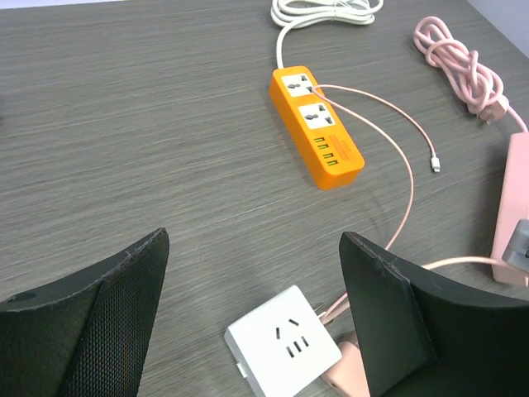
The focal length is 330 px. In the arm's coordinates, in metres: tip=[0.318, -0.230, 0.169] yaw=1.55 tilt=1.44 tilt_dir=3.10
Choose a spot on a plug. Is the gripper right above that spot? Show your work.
Plug: pixel (282, 346)
Spot straight below the gripper: (234, 315)
Offset right in the image: about 0.030 m
Offset up in the image: about -0.031 m
Image right, in the arm's axes = (cos(yaw), sin(yaw)) = (cos(1.55), sin(1.55)) = (0.021, 1.000)
Image up, in the arm's axes = (-sin(yaw), cos(yaw)) = (-1.000, 0.021)
Move = offset right * image right + offset up * image up = 0.030 * (0.021, 1.000) + (-0.031) * (-1.000, 0.021) = (0.032, 0.029) m
Goal = tip + move = (0.318, -0.230) + (0.032, 0.029) = (0.350, -0.201) m
Length of the move = sqrt(0.032^2 + 0.029^2) = 0.043 m
Lined up (within 0.02 m)? 0.043 >= 0.02, so no
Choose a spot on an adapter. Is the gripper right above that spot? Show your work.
Adapter: pixel (333, 159)
Spot straight below the gripper: (234, 315)
Offset right in the image: about 0.094 m
Offset up in the image: about 0.152 m
Image right, in the arm's axes = (cos(yaw), sin(yaw)) = (cos(1.55), sin(1.55)) = (0.021, 1.000)
Image up, in the arm's axes = (-sin(yaw), cos(yaw)) = (-1.000, 0.021)
Move = offset right * image right + offset up * image up = 0.094 * (0.021, 1.000) + 0.152 * (-1.000, 0.021) = (-0.150, 0.097) m
Goal = tip + move = (0.318, -0.230) + (-0.150, 0.097) = (0.168, -0.133) m
Length of the move = sqrt((-0.150)^2 + 0.097^2) = 0.179 m
Lined up (within 0.02 m)? 0.179 >= 0.02, so no
